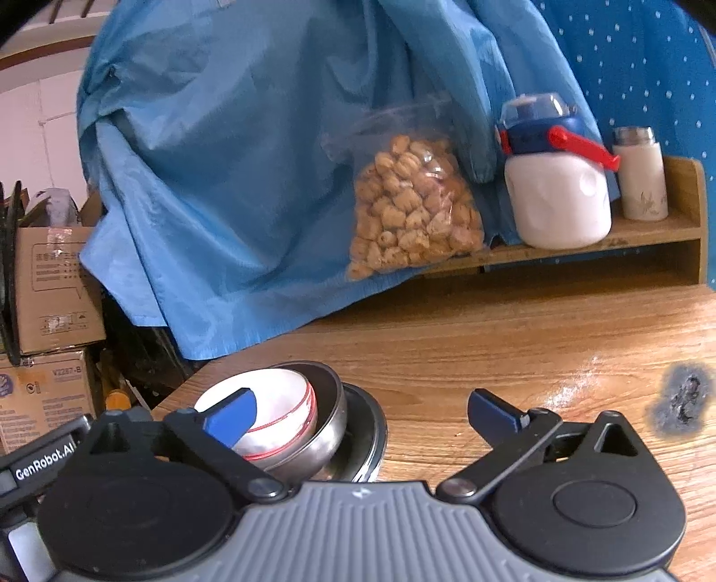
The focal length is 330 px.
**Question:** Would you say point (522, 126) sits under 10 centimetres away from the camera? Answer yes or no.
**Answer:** no

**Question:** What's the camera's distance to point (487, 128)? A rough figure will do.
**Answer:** I'd say 29 centimetres.

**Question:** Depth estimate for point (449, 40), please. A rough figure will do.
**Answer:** Looks like 24 centimetres.

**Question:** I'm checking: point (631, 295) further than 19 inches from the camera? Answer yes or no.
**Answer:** no

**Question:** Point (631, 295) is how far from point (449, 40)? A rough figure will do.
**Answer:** 33 centimetres or so.

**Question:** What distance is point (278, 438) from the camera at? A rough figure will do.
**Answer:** That's 19 centimetres.

